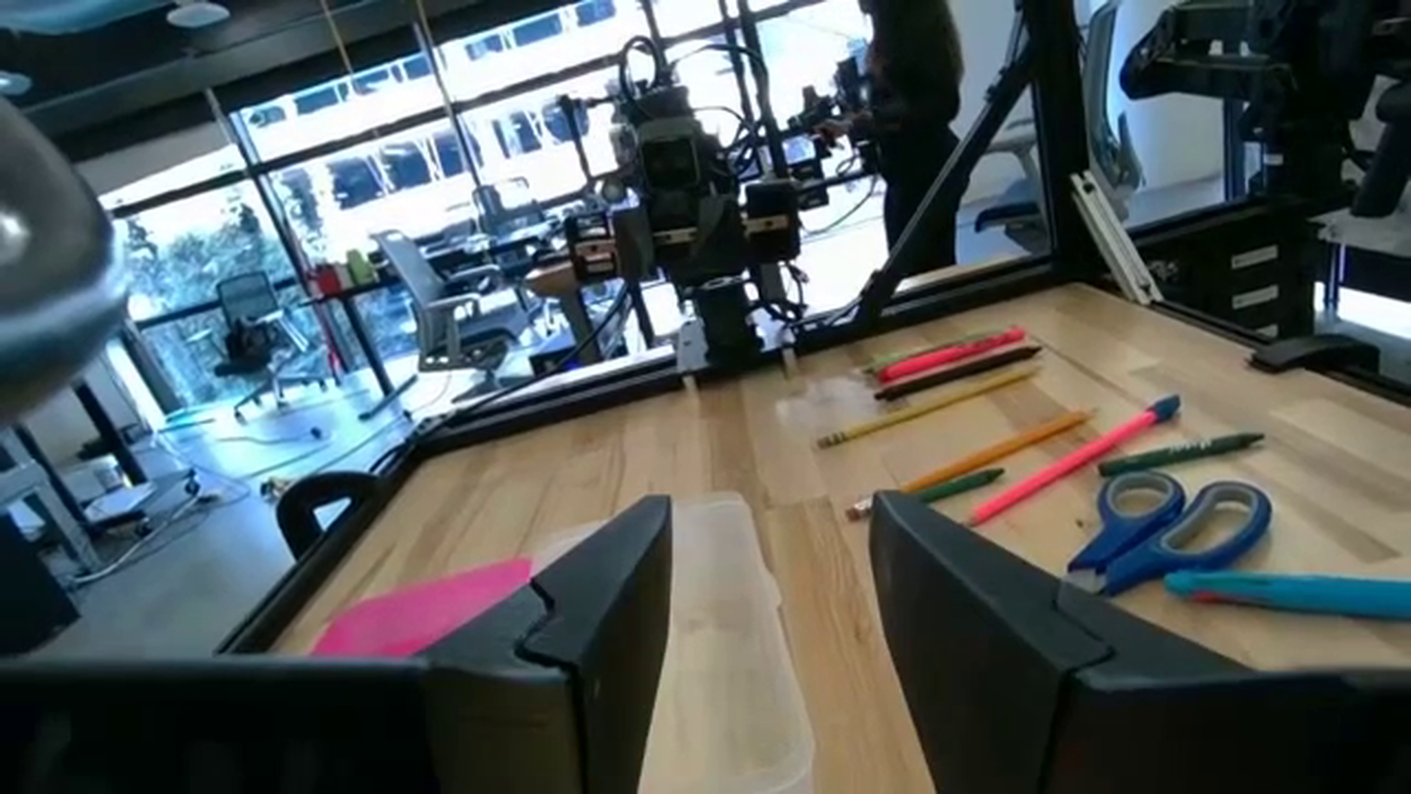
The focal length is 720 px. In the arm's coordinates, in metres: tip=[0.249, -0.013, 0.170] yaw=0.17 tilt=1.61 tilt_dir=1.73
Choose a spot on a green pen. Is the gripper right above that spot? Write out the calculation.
Green pen: pixel (1237, 442)
Where the gripper would land: below the image
Gap right in the image ≈ 0.252 m
Gap up in the image ≈ 0.274 m
Image right, in the arm's axes = (cos(yaw), sin(yaw)) = (cos(0.17), sin(0.17)) = (0.986, 0.169)
Image up, in the arm's axes = (-sin(yaw), cos(yaw)) = (-0.169, 0.986)
Move = gap right × image right + gap up × image up = 0.252 × (0.986, 0.169) + 0.274 × (-0.169, 0.986) = (0.202, 0.313) m
Goal = tip + move = (0.249, -0.013) + (0.202, 0.313) = (0.451, 0.300) m
Distance to move = √(0.202² + 0.313²) = 0.373 m
Lined up (within 0.02 m)? 0.373 ≥ 0.02, so no
